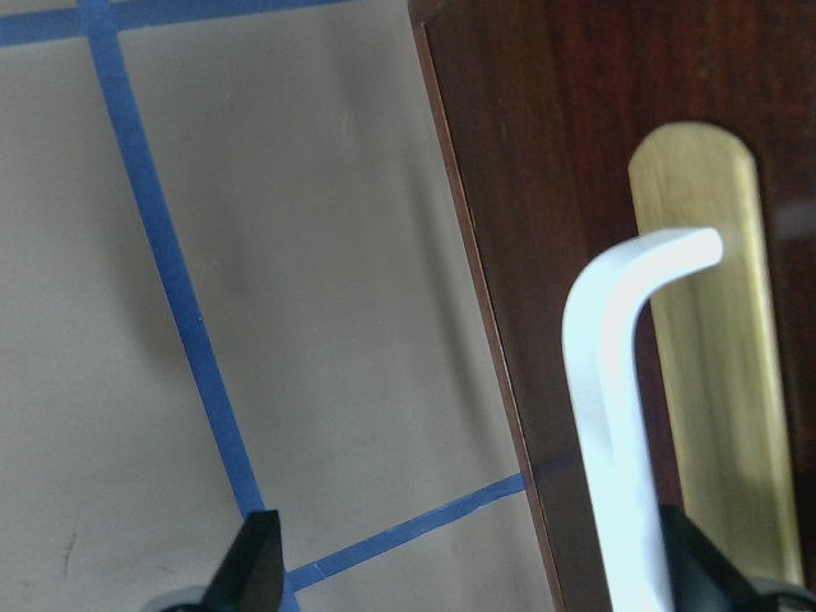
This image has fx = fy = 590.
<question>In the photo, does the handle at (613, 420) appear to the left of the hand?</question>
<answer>No</answer>
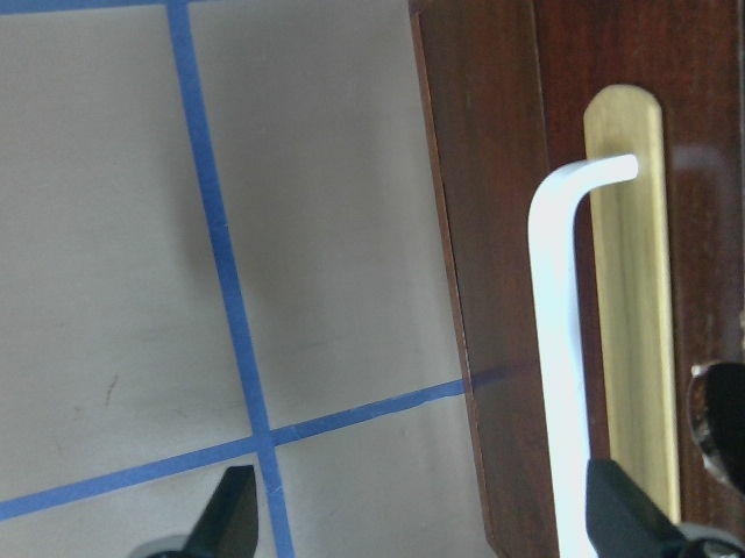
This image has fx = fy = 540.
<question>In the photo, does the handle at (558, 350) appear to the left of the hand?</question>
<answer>No</answer>
